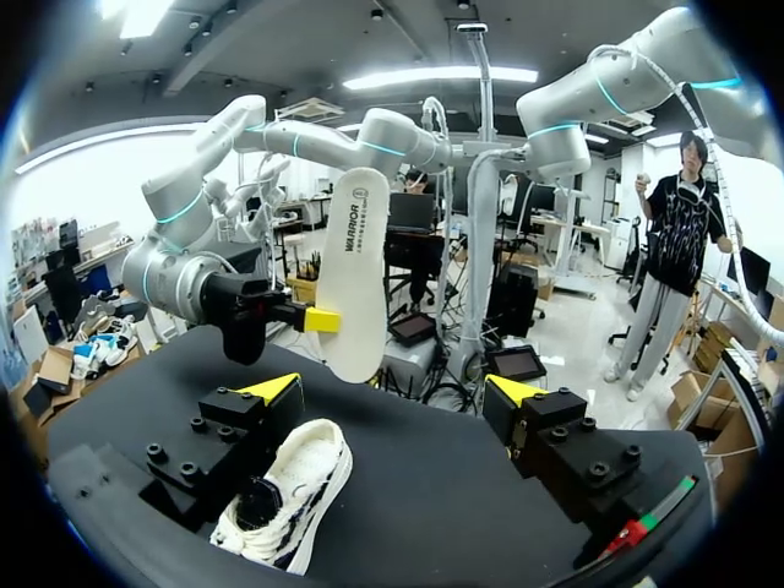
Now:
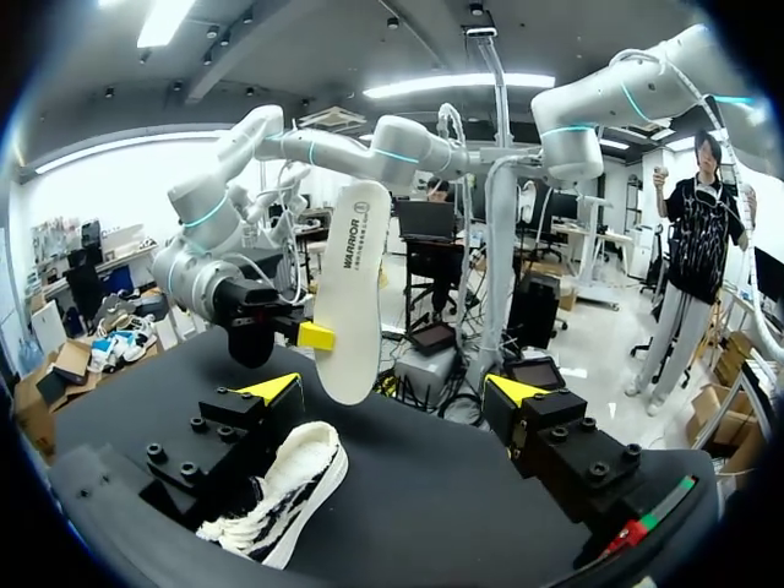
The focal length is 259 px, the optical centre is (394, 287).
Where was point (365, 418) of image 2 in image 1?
[362, 412]
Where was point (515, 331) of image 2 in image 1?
[494, 320]
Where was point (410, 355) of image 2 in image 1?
[392, 347]
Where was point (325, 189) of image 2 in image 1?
[301, 181]
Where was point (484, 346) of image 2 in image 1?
[465, 335]
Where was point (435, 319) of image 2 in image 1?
[413, 309]
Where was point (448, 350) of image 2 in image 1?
[429, 341]
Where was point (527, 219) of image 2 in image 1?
[508, 212]
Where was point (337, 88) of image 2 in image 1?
[316, 79]
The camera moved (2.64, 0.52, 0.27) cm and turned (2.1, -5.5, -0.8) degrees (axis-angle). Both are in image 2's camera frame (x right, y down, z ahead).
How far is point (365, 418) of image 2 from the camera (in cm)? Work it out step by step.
In image 1: (362, 412)
Lens distortion: too large to triangulate
Depth by eye ~ 34.6 cm
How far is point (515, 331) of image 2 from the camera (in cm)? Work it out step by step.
In image 1: (494, 320)
Lens distortion: too large to triangulate
Depth by eye ~ 135.1 cm
